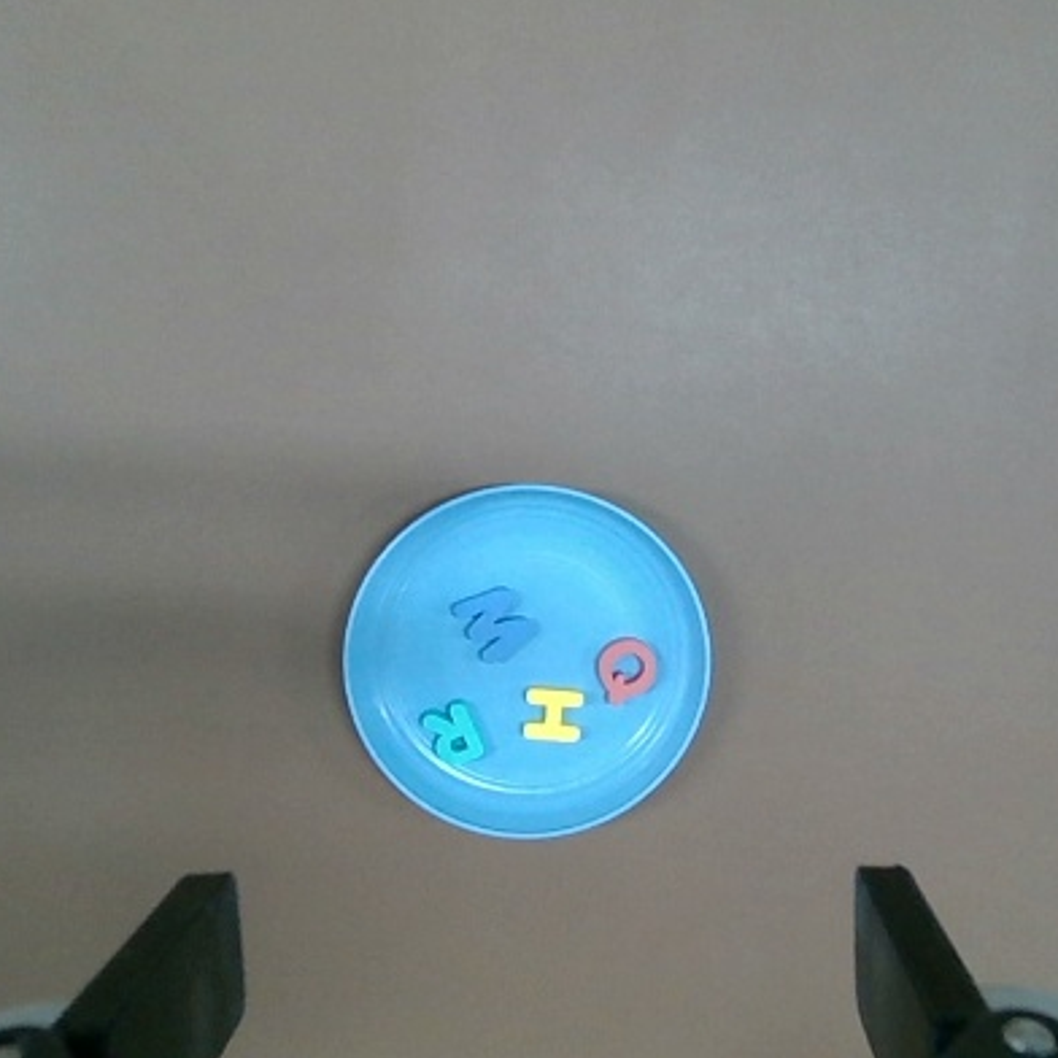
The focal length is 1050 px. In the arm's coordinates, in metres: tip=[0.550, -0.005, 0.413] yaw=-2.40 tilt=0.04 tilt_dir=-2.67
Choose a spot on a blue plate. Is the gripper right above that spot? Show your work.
Blue plate: pixel (524, 649)
Spot straight below the gripper: (560, 518)
Gap right in the picture ≈ -0.021 m
Gap up in the picture ≈ -0.073 m
Picture right, in the arm's axes = (cos(yaw), sin(yaw)) = (cos(-2.40), sin(-2.40)) = (-0.737, -0.675)
Picture up, in the arm's axes = (-sin(yaw), cos(yaw)) = (0.675, -0.737)
Move = gap right · picture right + gap up · picture up = -0.021 · (-0.737, -0.675) + (-0.073) · (0.675, -0.737) = (-0.034, 0.068) m
New position = tip + move = (0.550, -0.005) + (-0.034, 0.068) = (0.516, 0.063) m
Distance to move = √((-0.034)² + 0.068²) = 0.076 m
Lined up (within 0.02 m)? 0.076 ≥ 0.02, so no
